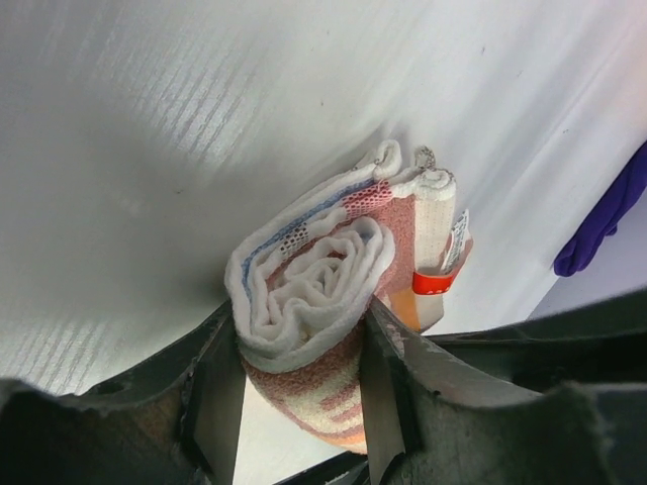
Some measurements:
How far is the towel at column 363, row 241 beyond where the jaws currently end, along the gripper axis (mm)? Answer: 6 millimeters.
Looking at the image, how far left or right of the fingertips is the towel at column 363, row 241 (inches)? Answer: 0.8 inches to the right to line up with the towel at column 363, row 241.
